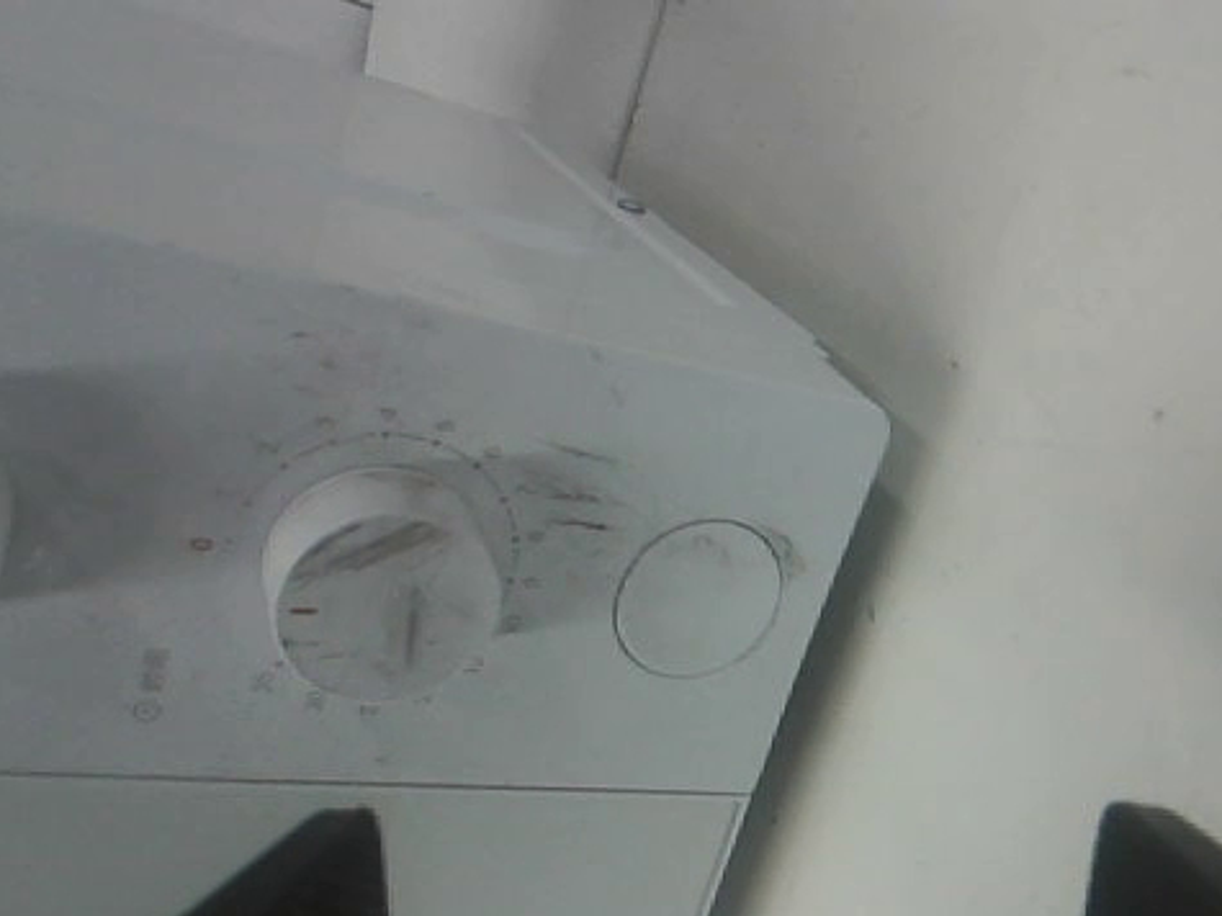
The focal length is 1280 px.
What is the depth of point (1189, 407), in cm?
21.2
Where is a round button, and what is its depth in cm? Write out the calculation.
Position in the image: (698, 598)
Edge pixels: (636, 662), (760, 538)
Size in the image = sqrt((760 - 636)^2 + (662 - 538)^2) = 175 px
Physical size: about 3.5 cm
Depth = focal length * physical size / size in the image = 1280 * 3.5 / 175 = 25.6 cm
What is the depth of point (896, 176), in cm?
30.1
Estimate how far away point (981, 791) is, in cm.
24.5
